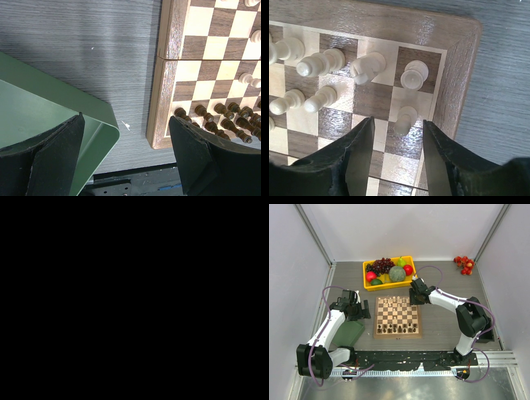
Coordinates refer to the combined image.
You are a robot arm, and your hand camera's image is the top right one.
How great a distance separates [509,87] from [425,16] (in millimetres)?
89

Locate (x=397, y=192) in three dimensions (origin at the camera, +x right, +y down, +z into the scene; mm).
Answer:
(-2, 85, 194)

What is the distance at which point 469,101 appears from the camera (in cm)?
18.1

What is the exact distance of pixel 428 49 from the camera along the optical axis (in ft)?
0.492

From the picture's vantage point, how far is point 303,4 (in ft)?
0.512

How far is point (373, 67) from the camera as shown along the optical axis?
13.5cm

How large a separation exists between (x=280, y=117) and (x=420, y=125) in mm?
125

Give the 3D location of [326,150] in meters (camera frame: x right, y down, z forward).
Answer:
(-0.031, 0.022, 0.089)

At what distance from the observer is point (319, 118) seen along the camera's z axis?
18.4 cm

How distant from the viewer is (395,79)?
0.161 metres

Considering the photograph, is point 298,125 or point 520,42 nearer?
point 520,42

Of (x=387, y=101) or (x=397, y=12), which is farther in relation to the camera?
(x=387, y=101)

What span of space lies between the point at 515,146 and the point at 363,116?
13.5 centimetres

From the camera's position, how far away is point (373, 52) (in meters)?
0.157

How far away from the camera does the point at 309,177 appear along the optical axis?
4.9 centimetres

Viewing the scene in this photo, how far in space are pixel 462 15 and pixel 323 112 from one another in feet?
0.445

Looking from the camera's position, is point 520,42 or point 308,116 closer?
point 520,42
